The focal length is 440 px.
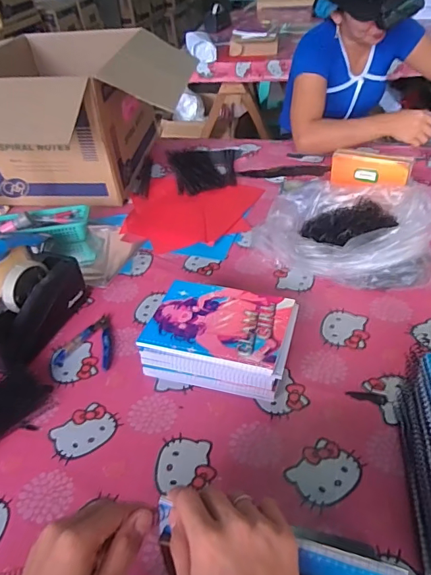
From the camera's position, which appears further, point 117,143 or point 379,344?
point 117,143

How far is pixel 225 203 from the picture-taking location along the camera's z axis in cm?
104.2

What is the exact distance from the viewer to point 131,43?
1.178 meters

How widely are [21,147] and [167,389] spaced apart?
2.268ft

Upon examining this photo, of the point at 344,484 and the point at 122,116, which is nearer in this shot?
the point at 344,484

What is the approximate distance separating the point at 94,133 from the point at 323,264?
563mm

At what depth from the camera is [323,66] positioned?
4.119ft

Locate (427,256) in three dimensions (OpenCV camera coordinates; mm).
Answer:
(374, -55, 783)

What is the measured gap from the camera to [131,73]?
1.201 meters

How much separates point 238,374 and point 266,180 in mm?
681

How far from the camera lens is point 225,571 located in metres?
0.307

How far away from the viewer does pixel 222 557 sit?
1.020 feet

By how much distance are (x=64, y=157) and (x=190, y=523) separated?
0.904m

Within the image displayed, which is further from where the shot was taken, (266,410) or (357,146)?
(357,146)

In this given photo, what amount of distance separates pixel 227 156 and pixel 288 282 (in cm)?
55.7

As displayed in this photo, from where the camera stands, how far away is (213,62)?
207.4 centimetres

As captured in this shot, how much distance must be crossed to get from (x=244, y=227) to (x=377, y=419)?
507 mm

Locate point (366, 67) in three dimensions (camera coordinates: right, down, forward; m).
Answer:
(0.434, -0.634, 1.278)

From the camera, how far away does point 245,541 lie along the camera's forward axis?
31.8 cm

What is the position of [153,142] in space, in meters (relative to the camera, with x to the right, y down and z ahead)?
(-0.186, -0.439, 1.338)

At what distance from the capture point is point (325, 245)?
0.770 metres

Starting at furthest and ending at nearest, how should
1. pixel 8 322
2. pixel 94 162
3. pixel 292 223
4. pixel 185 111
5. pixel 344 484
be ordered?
pixel 185 111 → pixel 94 162 → pixel 292 223 → pixel 8 322 → pixel 344 484

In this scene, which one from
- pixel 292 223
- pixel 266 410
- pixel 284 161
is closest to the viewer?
pixel 266 410
